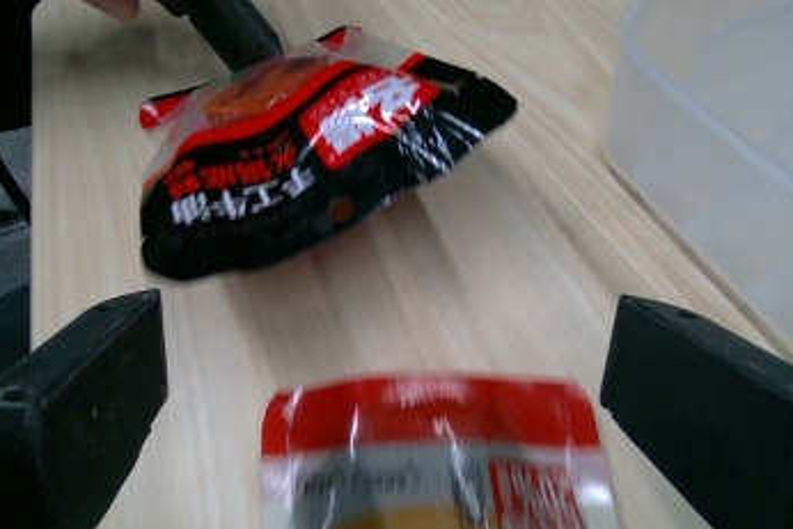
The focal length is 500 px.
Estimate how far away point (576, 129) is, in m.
0.201
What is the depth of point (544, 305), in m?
0.163
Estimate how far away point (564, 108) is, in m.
0.208
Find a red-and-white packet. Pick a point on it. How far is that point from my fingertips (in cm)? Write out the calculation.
Where the fingertips would meet: pixel (373, 304), depth ≈ 11.2 cm
Red-and-white packet: pixel (427, 463), depth ≈ 12.4 cm
Ahead = object depth − fingertip depth = 12.4 − 11.2 = 1.2 cm
Right of the fingertips ≈ 1.4 cm
Down from the fingertips ≈ 4.1 cm
Distance = √(ahead² + right² + down²) = √(1.2² + 1.4² + 4.1²) = 4.5 cm
